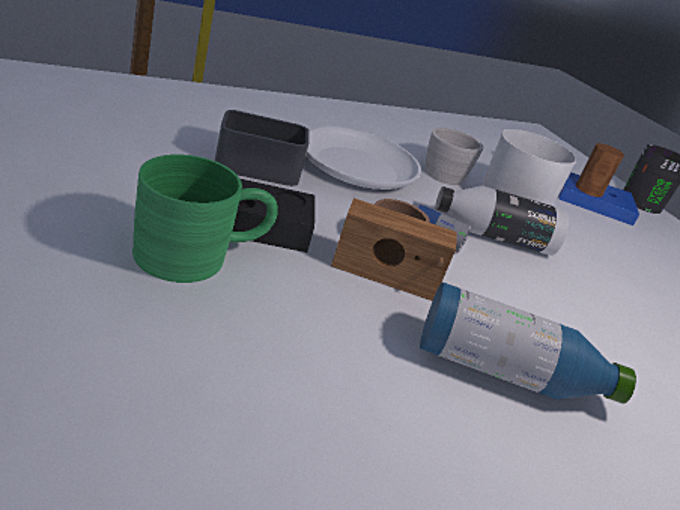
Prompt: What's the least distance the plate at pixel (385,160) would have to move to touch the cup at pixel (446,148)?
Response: 2.1 centimetres

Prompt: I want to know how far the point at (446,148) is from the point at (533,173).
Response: 12.3 centimetres

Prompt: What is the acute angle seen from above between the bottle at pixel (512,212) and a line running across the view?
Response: 7 degrees

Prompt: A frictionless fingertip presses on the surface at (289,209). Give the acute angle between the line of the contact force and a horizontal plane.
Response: 84 degrees

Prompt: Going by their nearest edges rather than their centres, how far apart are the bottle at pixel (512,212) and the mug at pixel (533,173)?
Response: 1.8 centimetres

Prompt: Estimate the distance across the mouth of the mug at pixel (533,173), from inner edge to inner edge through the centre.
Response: 9.6 centimetres

